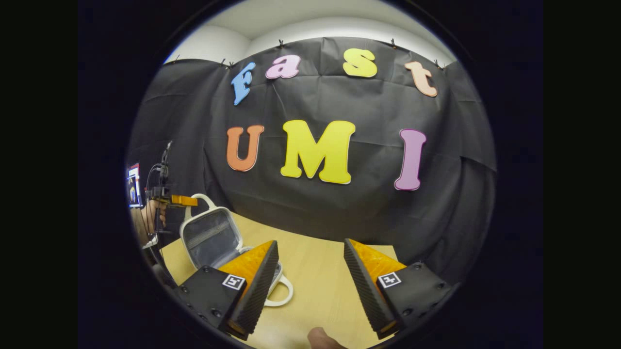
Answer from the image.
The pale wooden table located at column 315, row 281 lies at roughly 53.1 centimetres from the camera.
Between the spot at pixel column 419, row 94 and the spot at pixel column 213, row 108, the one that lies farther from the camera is the spot at pixel column 213, row 108.
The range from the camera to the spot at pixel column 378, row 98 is 59.2 centimetres.
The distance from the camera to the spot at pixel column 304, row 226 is 83.7 centimetres.
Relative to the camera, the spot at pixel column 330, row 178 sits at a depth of 70.7 centimetres.
